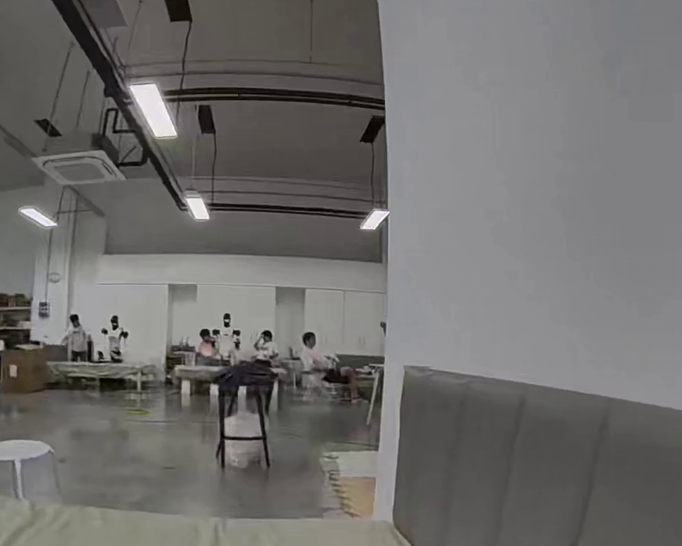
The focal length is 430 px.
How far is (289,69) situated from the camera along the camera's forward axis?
21.968 ft

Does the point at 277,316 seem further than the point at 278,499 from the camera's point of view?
Yes

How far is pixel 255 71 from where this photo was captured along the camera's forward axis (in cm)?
657.2

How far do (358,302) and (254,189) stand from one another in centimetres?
363.8

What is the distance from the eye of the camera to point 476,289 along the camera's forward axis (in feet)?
2.75

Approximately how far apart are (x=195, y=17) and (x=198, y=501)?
608.7cm

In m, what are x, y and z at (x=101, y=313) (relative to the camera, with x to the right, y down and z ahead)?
(-4.557, 0.589, 7.459)

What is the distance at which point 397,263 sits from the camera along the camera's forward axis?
1450 mm

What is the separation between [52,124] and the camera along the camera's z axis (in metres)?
7.28

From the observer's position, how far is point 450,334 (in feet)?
3.12

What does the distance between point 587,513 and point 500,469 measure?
0.19m

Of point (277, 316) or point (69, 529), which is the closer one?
point (69, 529)

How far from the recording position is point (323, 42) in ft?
20.30

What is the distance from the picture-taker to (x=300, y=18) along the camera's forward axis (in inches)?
223.02

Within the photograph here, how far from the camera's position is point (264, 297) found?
814.2 centimetres

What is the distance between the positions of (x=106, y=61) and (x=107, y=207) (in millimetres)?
5142

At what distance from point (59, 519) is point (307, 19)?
6493 millimetres

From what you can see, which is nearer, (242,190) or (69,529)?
(69,529)

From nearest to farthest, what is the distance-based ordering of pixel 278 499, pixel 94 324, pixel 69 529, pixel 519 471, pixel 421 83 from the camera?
1. pixel 519 471
2. pixel 69 529
3. pixel 421 83
4. pixel 278 499
5. pixel 94 324

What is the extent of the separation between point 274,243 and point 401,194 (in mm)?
7319

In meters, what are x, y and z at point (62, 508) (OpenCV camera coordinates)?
(-0.664, 0.532, 0.776)

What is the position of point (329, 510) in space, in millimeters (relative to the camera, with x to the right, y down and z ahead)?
(-38, 1305, 2160)

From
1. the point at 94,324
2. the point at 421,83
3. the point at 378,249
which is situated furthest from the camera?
the point at 378,249
